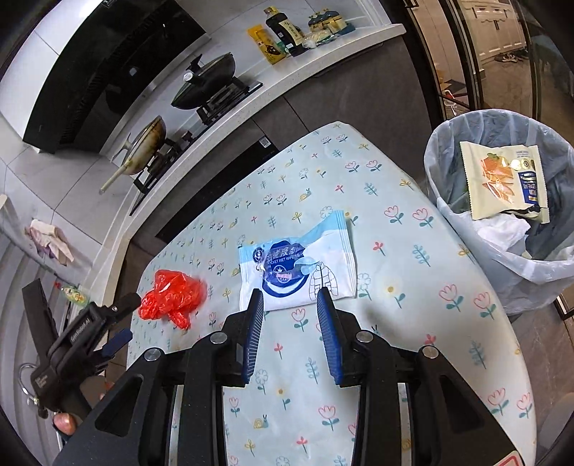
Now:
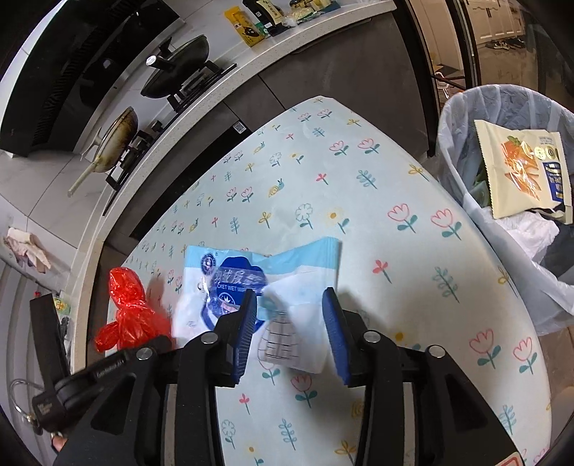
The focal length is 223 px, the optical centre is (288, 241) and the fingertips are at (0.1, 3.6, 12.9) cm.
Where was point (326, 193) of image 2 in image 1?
[342, 199]
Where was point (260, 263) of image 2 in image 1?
[297, 241]
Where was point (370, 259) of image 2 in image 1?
[371, 241]
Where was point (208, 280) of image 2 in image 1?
[262, 265]
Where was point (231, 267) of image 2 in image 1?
[278, 248]
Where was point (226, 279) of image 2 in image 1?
[276, 256]
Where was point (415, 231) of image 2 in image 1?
[402, 223]
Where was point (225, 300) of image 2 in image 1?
[278, 271]
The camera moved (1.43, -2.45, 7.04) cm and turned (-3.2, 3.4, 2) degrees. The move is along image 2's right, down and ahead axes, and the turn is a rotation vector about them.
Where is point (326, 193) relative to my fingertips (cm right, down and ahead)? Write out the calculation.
Match in image 1: (342, 199)
Lens distortion: small
With the camera's turn undone = (342, 199) rotated by (3.2, -3.4, -2) degrees = (327, 185)
Shift in y = 185 - 193 = -8 px, too small to triangulate
Depth by eye ≈ 17.6 cm
Right of the camera = (x - centre x) × depth / focal length = (326 - 288) × 17.6 / 223 = 3.0 cm
Down from the camera = (y - centre y) × depth / focal length = (193 - 241) × 17.6 / 223 = -3.8 cm
Offset = (right, down, depth) - fingertips = (3.0, -3.8, 17.6) - (0.1, 3.6, 12.9) = (2.9, -7.4, 4.7) cm
Between the fingers? no
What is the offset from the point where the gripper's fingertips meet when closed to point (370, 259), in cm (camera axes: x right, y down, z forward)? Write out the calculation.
Match in image 1: (371, 241)
Lens distortion: small
With the camera's turn undone = (371, 241) rotated by (3.2, -3.4, -2) degrees = (356, 226)
Shift in y = 226 - 259 = -33 px
Pixels from centre = 226 - 241 = -15 px
Depth = (focal length × move down - pixels from centre × move ahead) / shift = (223 × (-2.45) - (-15) × 7.04) / (-33) = (-546.35 - (-105.6)) / (-33) = -440.75 / (-33) = 13.4 cm
Right of the camera ≈ 5.1 cm
Down from the camera ≈ 1.2 cm
Offset = (right, down, depth) - fingertips = (5.1, 1.2, 13.4) - (0.1, 3.6, 12.9) = (5.0, -2.4, 0.5) cm
Between the fingers? no
